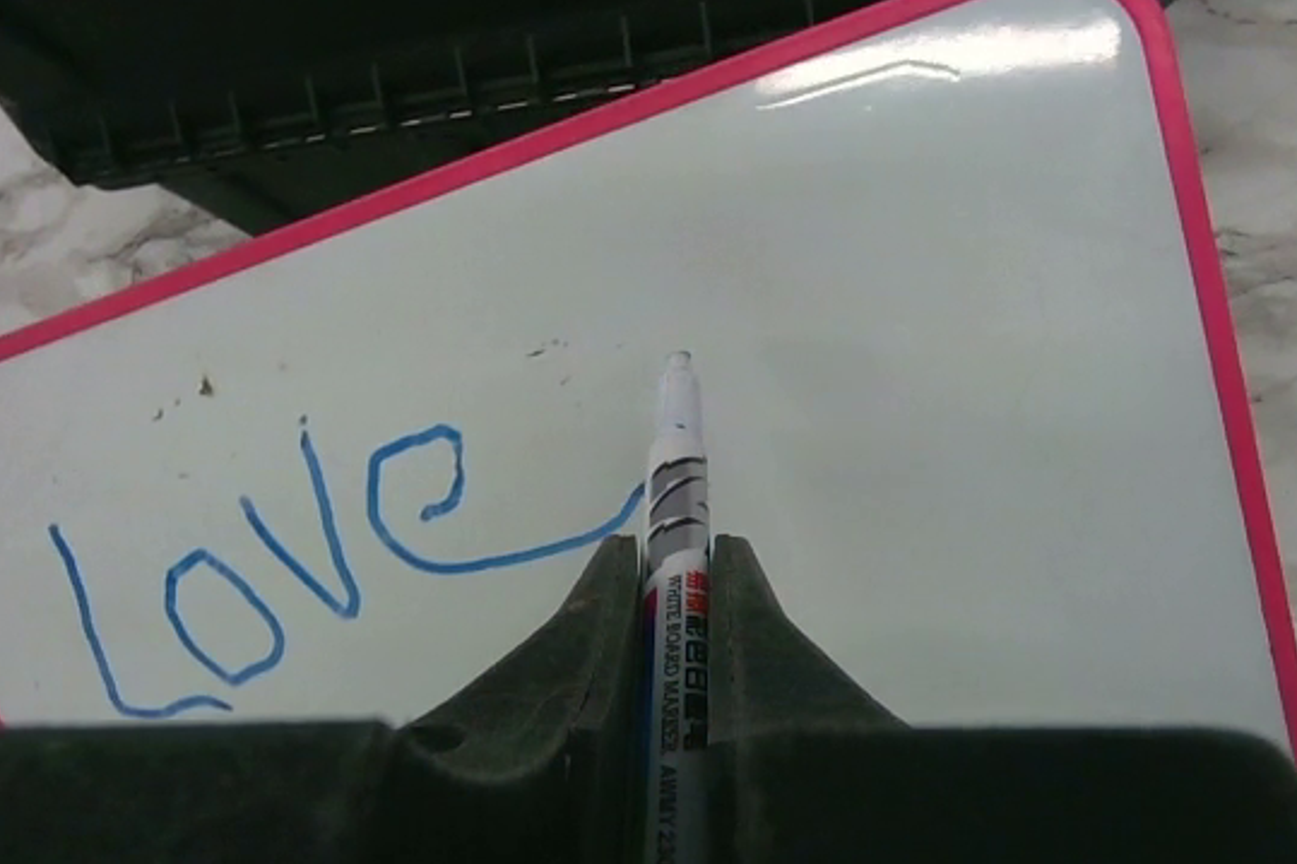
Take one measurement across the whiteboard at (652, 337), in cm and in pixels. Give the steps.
Physical span ≈ 28.8 cm
Edges: (45, 326), (1231, 348)
Apparent span = √((1231 − 45)² + (348 − 326)²) = 1186 px
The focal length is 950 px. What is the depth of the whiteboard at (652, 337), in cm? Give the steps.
Distance = focal length × physical span / apparent span = 950 × 28.8 / 1186 = 23.1 cm
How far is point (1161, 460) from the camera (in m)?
0.220
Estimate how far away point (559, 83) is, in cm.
29.3
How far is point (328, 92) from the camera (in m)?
0.309
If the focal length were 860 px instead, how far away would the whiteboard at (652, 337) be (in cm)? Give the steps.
Distance = focal length × physical span / apparent span = 860 × 28.8 / 1186 = 20.9 cm
